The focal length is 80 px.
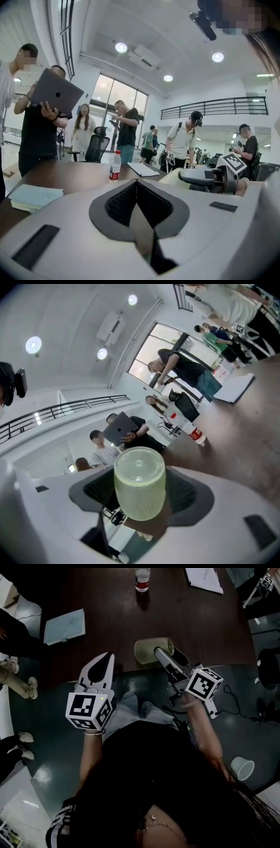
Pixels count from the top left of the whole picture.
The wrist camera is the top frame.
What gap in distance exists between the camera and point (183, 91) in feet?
14.588

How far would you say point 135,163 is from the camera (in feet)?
3.324

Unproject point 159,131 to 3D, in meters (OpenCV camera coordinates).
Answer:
(1.415, -0.637, 5.756)

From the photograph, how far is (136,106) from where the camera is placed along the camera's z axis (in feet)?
16.093

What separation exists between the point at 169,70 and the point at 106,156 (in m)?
5.758

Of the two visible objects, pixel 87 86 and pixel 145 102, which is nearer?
pixel 87 86

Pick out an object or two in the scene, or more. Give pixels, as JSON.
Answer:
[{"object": "cup", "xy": [171, 176]}]

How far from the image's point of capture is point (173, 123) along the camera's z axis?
4.846 m

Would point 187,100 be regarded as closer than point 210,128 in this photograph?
No

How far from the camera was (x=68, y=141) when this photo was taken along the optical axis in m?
2.684

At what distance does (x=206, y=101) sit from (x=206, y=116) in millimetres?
777

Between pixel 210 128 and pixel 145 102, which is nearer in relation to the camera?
pixel 210 128

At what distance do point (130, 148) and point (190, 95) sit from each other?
4.961 meters

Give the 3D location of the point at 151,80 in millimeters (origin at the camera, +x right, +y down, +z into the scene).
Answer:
(767, -3722, 4448)

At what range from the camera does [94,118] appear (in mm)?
3641

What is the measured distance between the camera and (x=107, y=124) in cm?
406.7

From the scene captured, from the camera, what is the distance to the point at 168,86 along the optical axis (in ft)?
16.096

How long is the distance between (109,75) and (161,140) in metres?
5.195
